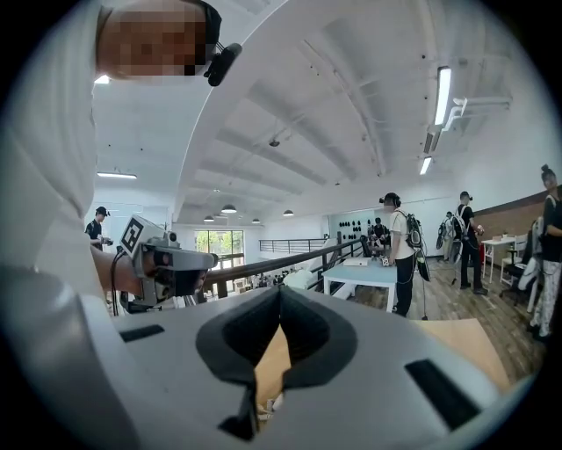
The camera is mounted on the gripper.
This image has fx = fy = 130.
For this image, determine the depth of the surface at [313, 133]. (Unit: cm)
roughly 294.5 centimeters

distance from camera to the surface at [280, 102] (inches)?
roughly 80.5 inches

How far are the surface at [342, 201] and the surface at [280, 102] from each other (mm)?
roughly 5117 millimeters

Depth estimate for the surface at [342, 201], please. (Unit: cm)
roughly 602.0 centimeters

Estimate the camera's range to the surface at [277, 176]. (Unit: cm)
roughly 549.7 centimeters

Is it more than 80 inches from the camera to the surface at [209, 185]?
yes

